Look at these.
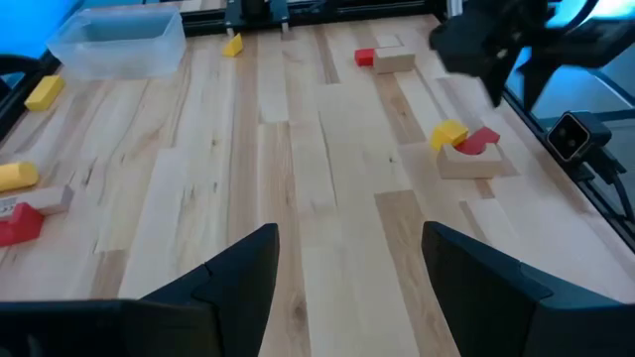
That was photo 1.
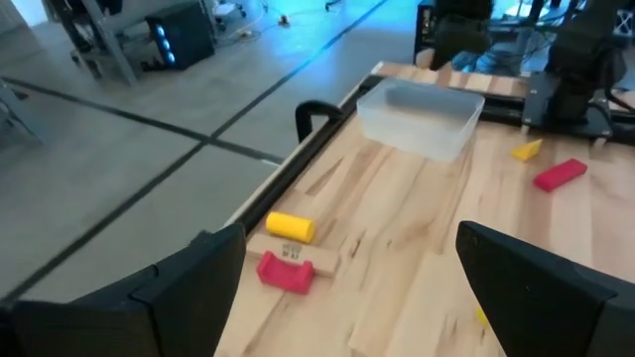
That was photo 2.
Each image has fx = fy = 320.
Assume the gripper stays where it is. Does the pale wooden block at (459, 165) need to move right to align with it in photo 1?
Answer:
no
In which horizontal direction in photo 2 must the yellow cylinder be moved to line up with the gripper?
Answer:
right
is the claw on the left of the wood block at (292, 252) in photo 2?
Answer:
no
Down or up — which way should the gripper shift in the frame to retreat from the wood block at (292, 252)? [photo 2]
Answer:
up
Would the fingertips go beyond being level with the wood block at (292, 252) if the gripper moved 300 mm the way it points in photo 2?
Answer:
yes
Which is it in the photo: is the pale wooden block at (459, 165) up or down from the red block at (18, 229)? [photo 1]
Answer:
up
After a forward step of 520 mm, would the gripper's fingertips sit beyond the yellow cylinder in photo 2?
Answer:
yes
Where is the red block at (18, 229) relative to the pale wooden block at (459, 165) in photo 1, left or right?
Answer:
left
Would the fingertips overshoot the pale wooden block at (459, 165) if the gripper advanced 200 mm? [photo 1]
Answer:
no
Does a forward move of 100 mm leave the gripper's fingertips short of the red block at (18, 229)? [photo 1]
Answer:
yes
